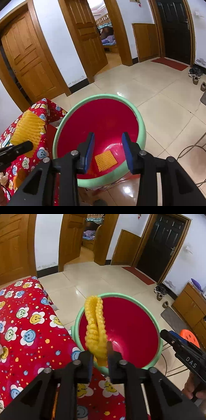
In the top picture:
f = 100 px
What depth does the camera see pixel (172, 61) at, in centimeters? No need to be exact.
roughly 162cm

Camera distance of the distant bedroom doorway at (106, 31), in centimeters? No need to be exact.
roughly 322cm

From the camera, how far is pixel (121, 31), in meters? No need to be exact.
roughly 1.43m

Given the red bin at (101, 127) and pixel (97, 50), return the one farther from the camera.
pixel (97, 50)

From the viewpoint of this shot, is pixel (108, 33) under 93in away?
no

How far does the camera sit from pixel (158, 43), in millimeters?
roughly 1752mm

